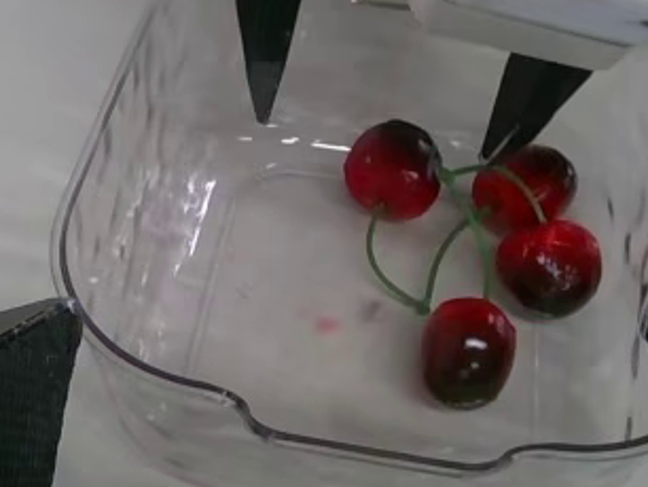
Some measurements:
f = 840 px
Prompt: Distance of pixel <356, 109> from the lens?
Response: By my estimate, pixel <356, 109> is 31.2 cm from the camera.

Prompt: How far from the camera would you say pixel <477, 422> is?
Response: Looking through the camera, pixel <477, 422> is about 24.3 cm away.

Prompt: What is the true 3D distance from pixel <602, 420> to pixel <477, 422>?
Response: Between pixel <602, 420> and pixel <477, 422>, the distance is 3.6 cm.

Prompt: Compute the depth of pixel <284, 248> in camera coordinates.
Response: Pixel <284, 248> sits 27.4 cm from the camera.

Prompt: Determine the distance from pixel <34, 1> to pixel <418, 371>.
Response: As the crow flies, pixel <34, 1> to pixel <418, 371> is 21.9 cm.

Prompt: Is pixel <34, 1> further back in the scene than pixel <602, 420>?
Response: Yes.

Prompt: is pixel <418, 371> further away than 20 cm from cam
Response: Yes.

